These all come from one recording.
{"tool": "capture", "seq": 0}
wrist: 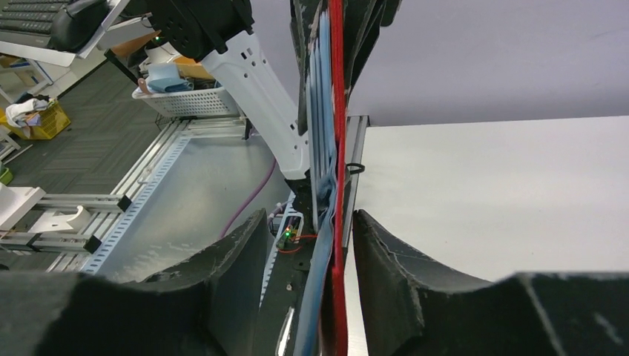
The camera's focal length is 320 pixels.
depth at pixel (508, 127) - 63 centimeters
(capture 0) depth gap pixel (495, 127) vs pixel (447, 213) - 11 centimeters
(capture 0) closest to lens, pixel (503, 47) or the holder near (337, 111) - The holder near (337, 111)
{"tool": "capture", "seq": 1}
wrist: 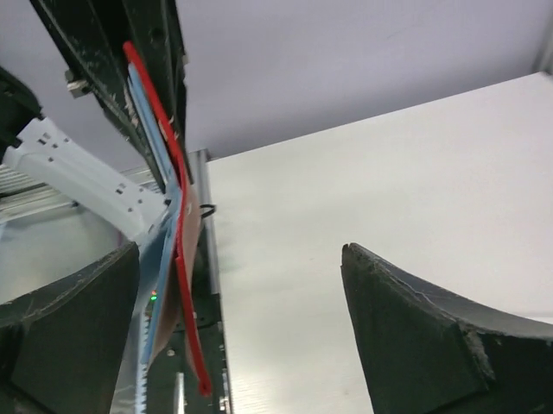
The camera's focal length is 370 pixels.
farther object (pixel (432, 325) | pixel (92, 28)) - Pixel (92, 28)
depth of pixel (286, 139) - 84 centimeters
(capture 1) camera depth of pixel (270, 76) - 72 centimeters
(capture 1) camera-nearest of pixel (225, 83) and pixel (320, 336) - Pixel (320, 336)
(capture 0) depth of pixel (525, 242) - 46 centimeters
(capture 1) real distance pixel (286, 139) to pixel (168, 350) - 51 centimeters
